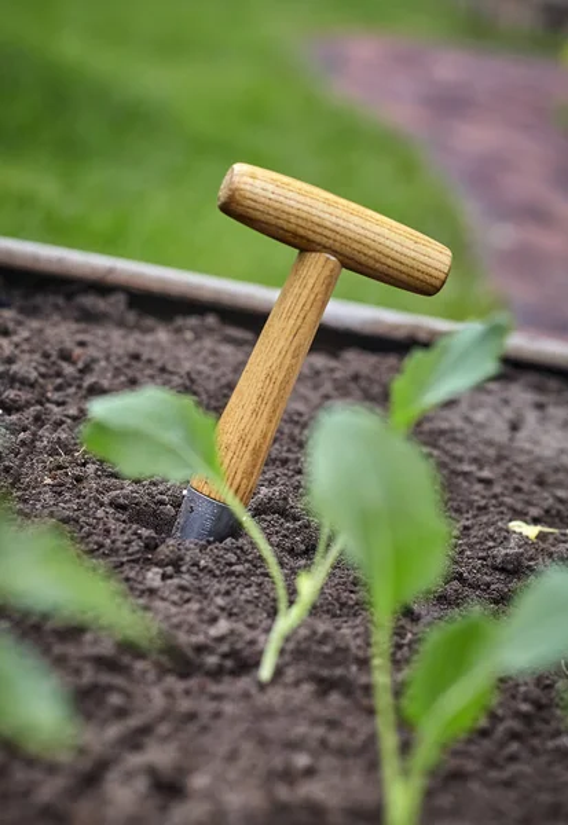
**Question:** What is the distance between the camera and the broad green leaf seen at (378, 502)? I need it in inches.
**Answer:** I'd estimate 24.2 in.

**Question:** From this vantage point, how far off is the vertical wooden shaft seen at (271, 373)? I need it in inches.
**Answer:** The camera is 31.5 in from the vertical wooden shaft seen at (271, 373).

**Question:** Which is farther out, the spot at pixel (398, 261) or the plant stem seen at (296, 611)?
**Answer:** The spot at pixel (398, 261) is the farther one.

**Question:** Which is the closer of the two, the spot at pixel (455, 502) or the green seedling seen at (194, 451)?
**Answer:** the green seedling seen at (194, 451)

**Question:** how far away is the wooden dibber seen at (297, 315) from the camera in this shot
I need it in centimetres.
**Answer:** Around 80.4 cm.

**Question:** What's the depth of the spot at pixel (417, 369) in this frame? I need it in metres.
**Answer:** Estimated at 0.702 m.

